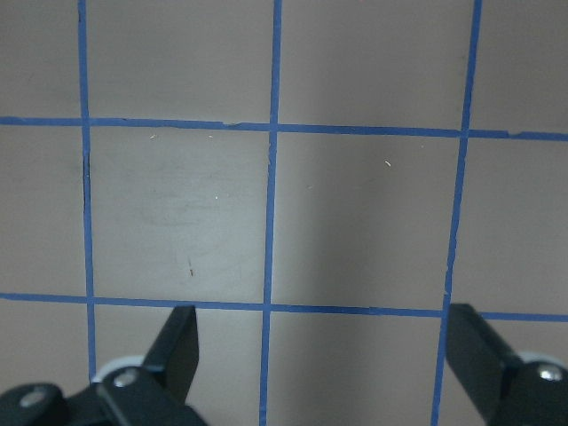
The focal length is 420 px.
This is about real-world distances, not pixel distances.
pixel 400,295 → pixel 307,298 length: 12.3cm
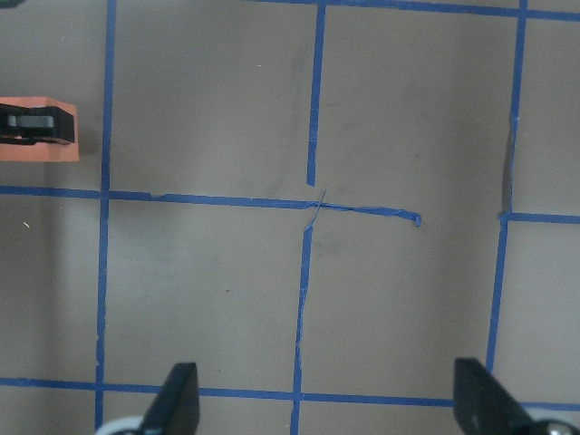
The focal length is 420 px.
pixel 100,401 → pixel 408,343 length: 38.5cm
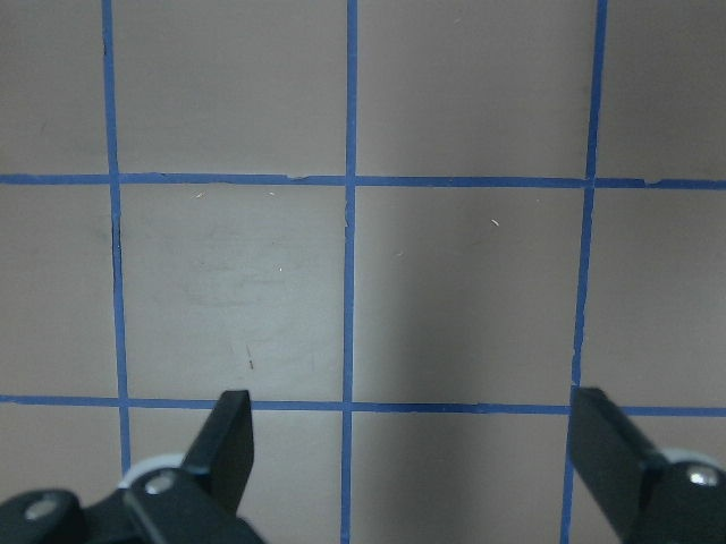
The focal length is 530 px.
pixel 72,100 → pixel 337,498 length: 49.0cm
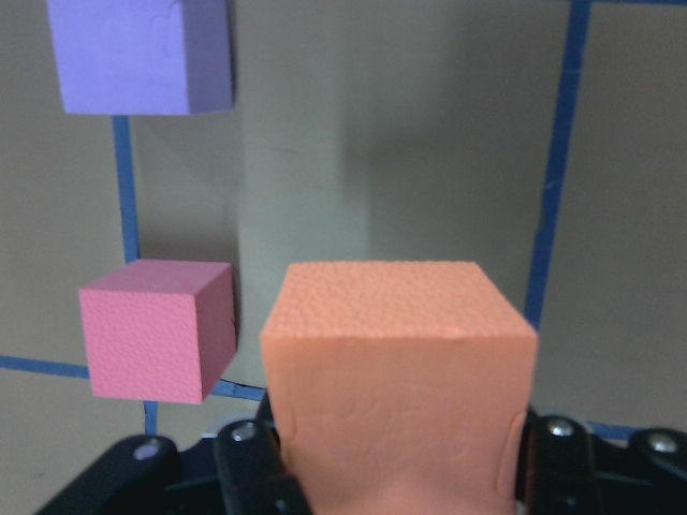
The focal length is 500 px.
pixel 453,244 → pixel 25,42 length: 26.5cm
